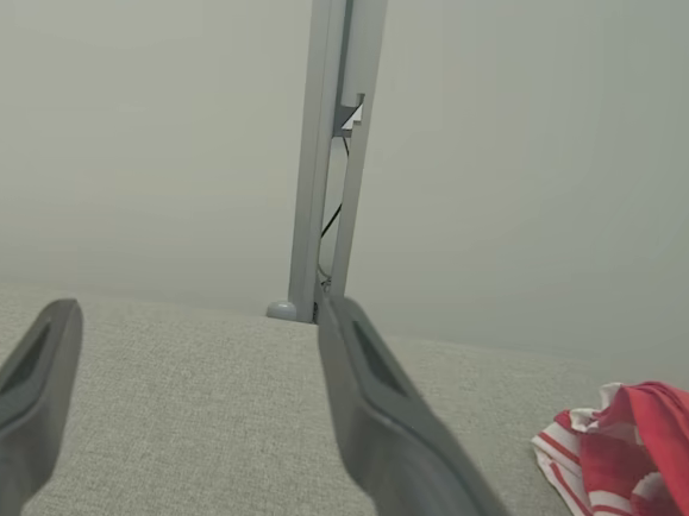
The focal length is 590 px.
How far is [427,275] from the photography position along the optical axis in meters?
0.760

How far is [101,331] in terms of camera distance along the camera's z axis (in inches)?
15.47

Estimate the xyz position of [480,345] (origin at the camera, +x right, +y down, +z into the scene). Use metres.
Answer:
(0.161, 0.109, 0.794)

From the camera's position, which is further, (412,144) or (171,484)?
(412,144)

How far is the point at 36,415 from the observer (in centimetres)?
7.5

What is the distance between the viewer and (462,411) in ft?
1.234

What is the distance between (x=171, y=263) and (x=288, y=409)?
0.443m

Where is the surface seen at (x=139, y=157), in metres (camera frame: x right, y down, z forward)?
(-0.246, -0.124, 0.681)

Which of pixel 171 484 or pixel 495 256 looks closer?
pixel 171 484

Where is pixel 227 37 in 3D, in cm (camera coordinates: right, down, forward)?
(-12.7, -24.4, 63.7)

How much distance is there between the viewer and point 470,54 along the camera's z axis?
661 millimetres

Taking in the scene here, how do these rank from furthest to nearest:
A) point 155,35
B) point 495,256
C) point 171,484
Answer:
point 495,256 > point 155,35 > point 171,484

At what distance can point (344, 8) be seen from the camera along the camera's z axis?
2.119 ft

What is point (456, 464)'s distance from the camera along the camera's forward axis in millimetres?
76

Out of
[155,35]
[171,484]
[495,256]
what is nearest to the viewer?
[171,484]

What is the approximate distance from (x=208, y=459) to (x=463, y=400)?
0.170 m

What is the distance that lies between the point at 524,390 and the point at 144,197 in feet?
1.590

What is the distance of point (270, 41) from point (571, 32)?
0.299m

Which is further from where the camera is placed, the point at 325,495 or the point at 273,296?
the point at 273,296

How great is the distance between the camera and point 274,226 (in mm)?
725

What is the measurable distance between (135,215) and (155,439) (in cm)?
46.9

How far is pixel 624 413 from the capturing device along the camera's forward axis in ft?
0.978

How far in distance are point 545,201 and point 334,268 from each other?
24.3 centimetres
